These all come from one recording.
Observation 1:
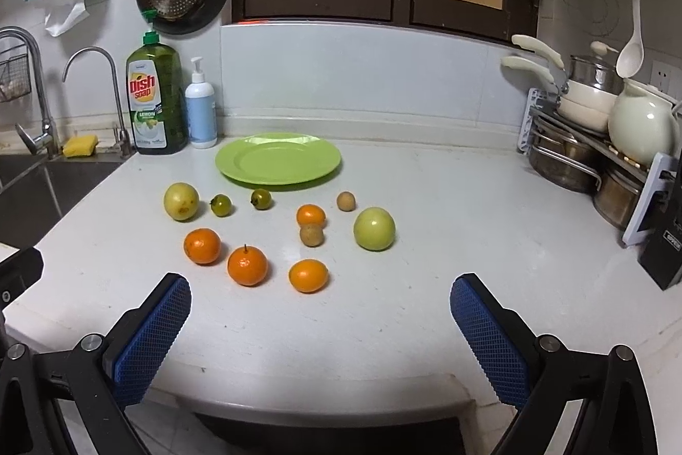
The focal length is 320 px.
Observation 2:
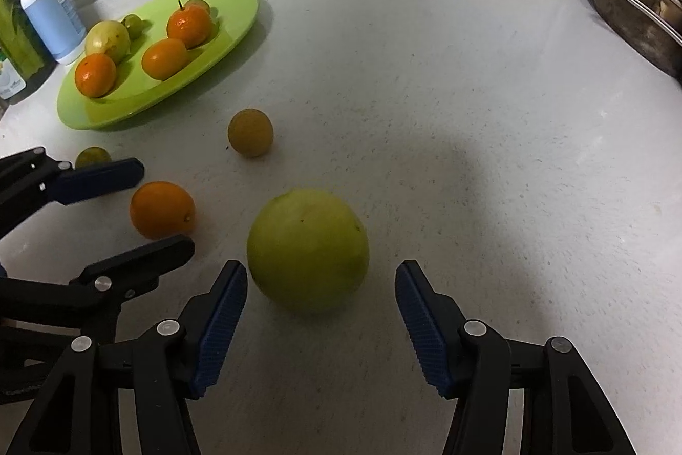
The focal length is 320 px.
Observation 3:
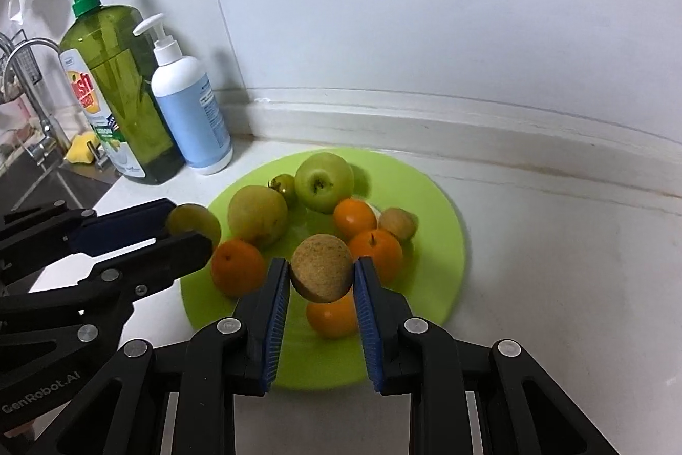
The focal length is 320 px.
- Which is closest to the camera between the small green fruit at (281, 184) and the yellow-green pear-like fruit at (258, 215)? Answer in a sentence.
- Comparing the small green fruit at (281, 184) and the yellow-green pear-like fruit at (258, 215), the smaller distance from the camera belongs to the yellow-green pear-like fruit.
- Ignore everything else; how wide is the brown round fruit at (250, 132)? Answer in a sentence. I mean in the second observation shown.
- The physical width of the brown round fruit at (250, 132) comes out to 26 millimeters.
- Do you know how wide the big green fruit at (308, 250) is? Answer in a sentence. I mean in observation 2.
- Width-wise, the big green fruit at (308, 250) comes in at 46 millimeters.
